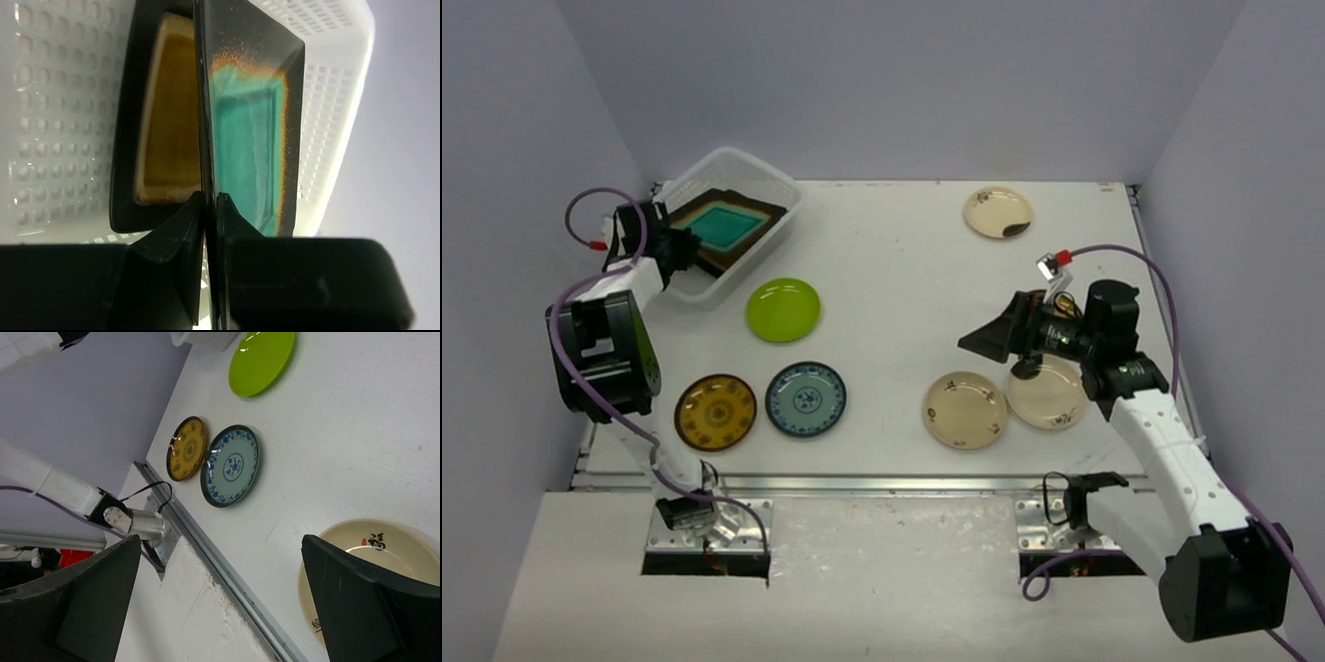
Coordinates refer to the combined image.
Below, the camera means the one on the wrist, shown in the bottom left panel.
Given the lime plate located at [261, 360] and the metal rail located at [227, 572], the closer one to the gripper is the metal rail.
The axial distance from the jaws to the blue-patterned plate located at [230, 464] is 28.8 centimetres.
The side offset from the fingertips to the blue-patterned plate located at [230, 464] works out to 1.8 centimetres right.
